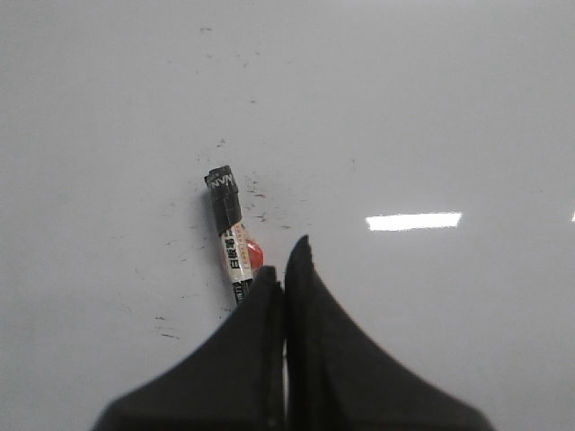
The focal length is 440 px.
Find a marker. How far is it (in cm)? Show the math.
Pixel: (220, 181)
Edges: (220, 237), (245, 231)
Span in the image = sqrt((245 - 220)**2 + (237 - 231)**2) = 26 px
Actual span ~ 1.8 cm
Depth = focal length * actual span / span in the image = 440 * 1.8 / 26 = 30.5 cm
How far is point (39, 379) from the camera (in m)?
0.316
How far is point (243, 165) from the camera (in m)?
0.335
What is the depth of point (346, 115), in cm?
34.1
